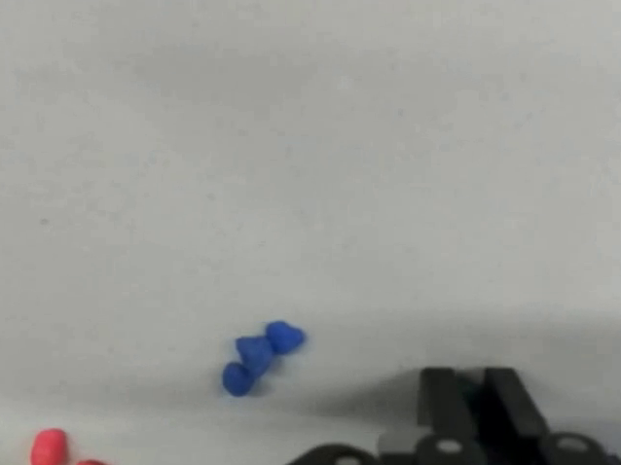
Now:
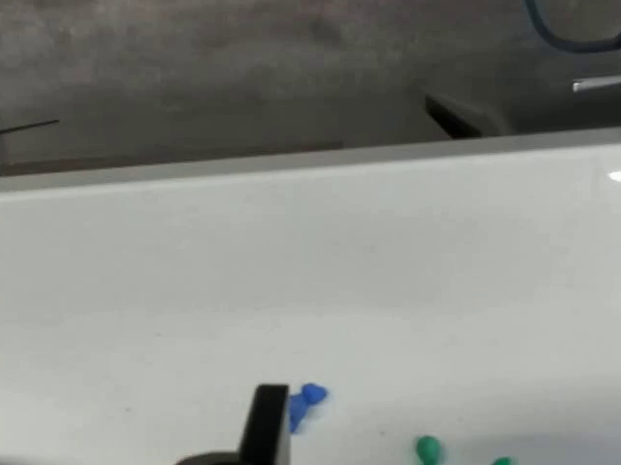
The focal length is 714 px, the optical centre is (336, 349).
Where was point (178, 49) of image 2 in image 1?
out of view
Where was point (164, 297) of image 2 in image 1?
[57, 160]
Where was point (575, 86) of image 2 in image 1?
out of view
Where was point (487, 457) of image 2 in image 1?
hidden
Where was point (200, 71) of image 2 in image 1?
out of view
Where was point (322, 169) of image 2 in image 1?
out of view
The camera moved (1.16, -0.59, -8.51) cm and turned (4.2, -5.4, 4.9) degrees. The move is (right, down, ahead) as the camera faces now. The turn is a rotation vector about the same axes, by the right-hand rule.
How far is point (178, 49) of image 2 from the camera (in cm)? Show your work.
Match in image 1: out of view, so can't triangulate
Estimated depth: about 100.8 cm
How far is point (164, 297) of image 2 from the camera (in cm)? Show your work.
Match in image 1: (57, 160)
Lens distortion: small
Without the rotation = (57, 160) rotated by (-4.2, 5.4, -4.9) degrees = (123, 241)
Parallax in y = 241 - 297 = -56 px
Pixels from centre = 241 - 349 = -108 px
Depth = (focal length * move down - pixels from centre * move ahead) / parallax = (714 * (-0.59) - (-108) * (-8.51)) / (-56) = (-421.26 - 919.08) / (-56) = -1340.34 / (-56) = 23.9 cm
